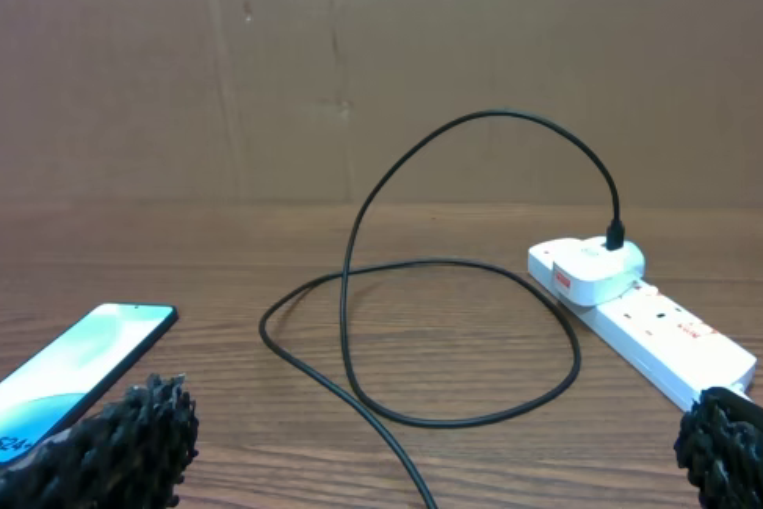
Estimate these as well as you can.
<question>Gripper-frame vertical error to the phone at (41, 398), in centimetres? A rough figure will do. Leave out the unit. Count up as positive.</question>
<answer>-18</answer>
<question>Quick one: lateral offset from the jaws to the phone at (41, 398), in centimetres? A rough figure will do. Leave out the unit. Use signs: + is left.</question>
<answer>28</answer>
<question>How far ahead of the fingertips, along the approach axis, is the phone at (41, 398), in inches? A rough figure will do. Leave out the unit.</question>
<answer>7</answer>
